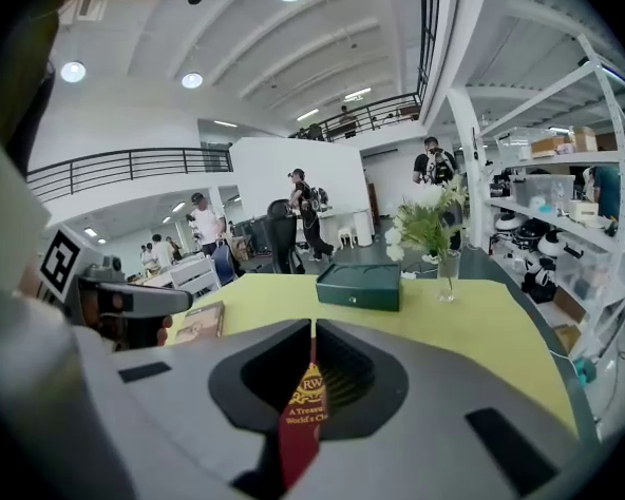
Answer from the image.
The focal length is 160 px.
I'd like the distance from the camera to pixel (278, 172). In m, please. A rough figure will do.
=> 3.89 m or so.
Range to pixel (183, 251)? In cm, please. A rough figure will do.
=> I'd estimate 724 cm.
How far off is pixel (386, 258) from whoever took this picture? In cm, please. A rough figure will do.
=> Around 236 cm.
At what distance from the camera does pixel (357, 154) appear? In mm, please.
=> About 2964 mm.
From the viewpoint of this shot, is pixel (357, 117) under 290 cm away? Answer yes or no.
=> No
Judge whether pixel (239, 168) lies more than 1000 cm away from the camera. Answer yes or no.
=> No
